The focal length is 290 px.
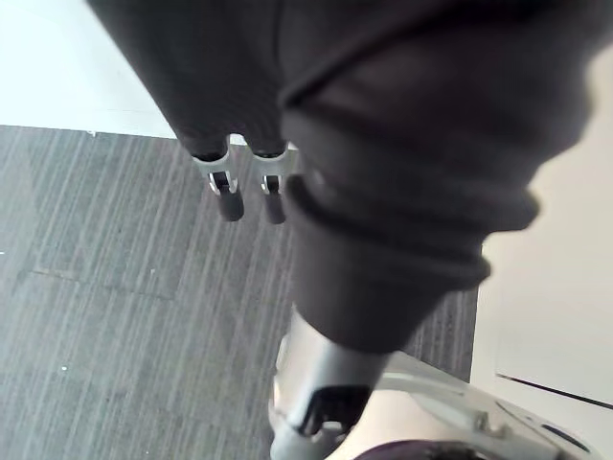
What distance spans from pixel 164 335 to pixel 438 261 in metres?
0.670

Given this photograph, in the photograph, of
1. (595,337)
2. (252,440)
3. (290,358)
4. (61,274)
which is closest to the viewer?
(290,358)

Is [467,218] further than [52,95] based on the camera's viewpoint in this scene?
No

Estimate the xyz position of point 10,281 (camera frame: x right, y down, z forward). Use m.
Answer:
(-0.716, 0.100, 0.669)

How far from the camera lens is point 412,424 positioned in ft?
0.432

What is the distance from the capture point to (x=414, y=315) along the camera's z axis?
0.244ft

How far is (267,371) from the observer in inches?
22.34

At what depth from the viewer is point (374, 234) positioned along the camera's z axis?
64 millimetres

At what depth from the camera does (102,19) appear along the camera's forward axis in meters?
0.062

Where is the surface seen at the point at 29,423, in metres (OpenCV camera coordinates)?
(-0.594, 0.382, 0.583)

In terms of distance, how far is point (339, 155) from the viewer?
2.42 inches

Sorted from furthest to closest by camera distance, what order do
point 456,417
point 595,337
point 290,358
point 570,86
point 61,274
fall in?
1. point 61,274
2. point 595,337
3. point 456,417
4. point 290,358
5. point 570,86

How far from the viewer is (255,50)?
0.208 feet

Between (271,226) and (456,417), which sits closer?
(456,417)

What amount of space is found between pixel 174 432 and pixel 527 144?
0.705 m

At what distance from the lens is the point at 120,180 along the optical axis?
701 millimetres

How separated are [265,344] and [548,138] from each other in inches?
23.03

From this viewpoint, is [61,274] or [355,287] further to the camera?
[61,274]

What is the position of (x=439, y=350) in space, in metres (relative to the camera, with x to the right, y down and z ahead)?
(0.227, 0.207, 0.538)

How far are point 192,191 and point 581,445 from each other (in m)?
0.725

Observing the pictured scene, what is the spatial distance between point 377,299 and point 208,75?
6.9 cm

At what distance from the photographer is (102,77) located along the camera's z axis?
0.569m

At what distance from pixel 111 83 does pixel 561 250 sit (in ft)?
2.614
